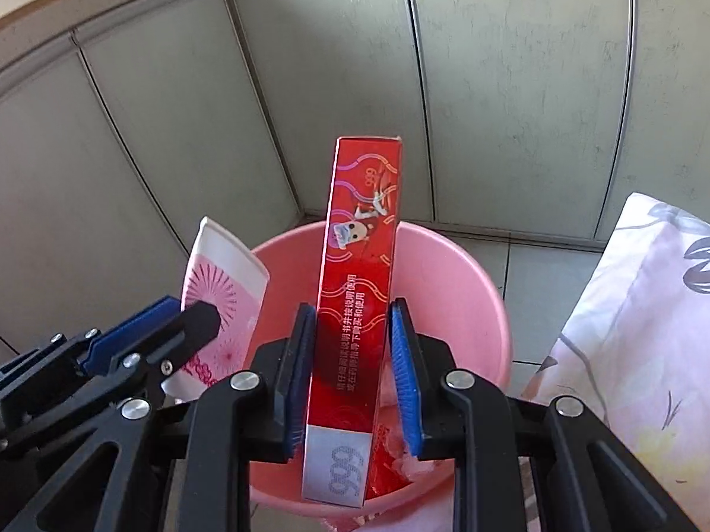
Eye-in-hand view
How broad is the red carton? Report lengths in millimetres. No need to be exact. -> Around 23 mm.
Depth estimate for the red carton, please. Report lengths in millimetres. No need to be exact. -> Around 125 mm.
